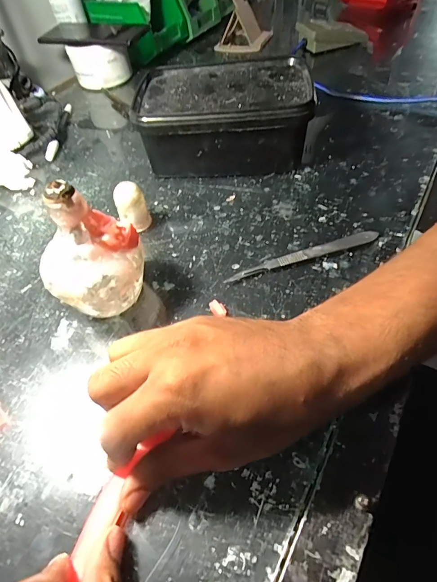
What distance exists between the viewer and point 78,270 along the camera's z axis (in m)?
0.242

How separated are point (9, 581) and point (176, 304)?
191 mm

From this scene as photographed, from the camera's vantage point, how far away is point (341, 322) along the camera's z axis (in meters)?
0.197

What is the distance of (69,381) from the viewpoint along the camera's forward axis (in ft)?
0.839

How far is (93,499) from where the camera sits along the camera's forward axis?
0.206m

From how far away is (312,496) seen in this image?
0.198 m

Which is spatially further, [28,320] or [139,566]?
[28,320]

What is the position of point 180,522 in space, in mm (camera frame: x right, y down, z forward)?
(-21, 126, 194)

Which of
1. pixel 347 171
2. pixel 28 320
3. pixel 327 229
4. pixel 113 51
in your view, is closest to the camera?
pixel 28 320

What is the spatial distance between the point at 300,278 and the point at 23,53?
625 millimetres

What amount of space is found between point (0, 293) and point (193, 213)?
0.632 ft

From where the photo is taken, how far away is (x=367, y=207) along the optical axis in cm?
33.8

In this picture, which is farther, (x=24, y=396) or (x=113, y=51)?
(x=113, y=51)

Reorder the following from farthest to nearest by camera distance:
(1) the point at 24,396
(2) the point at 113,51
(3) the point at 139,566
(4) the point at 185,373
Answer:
(2) the point at 113,51, (1) the point at 24,396, (3) the point at 139,566, (4) the point at 185,373

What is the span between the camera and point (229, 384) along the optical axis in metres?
0.163

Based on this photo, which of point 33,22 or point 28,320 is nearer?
point 28,320

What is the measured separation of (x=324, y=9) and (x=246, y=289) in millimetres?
1258

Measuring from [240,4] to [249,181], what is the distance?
47.2cm

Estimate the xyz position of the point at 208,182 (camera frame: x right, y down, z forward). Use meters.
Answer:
(-0.011, -0.119, 0.391)

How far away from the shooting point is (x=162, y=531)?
19.2 cm

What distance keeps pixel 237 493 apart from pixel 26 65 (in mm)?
717

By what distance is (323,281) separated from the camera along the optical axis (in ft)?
0.948

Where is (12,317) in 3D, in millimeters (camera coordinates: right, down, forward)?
(-172, 22, 297)
